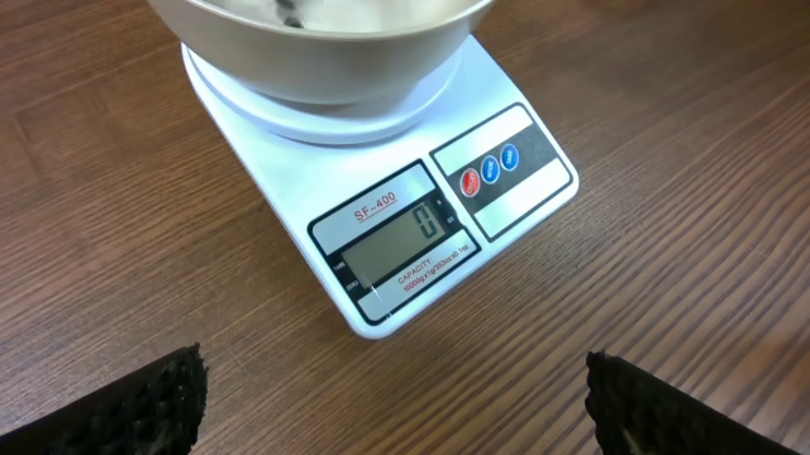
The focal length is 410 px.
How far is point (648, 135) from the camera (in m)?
0.276
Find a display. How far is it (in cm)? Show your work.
Pixel: (411, 233)
Endpoints: (353, 271), (436, 216)
Size in the image = √((436 - 353)² + (271 - 216)²) = 100 px
Actual size ≈ 4.9 cm
Distance from the camera = focal length × actual size / size in the image = 410 × 4.9 / 100 = 20.1 cm
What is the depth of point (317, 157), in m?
0.196
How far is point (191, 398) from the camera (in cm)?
9.0
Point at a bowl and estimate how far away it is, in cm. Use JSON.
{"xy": [313, 67], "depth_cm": 13.9}
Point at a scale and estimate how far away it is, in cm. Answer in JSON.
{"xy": [409, 181], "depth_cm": 20.5}
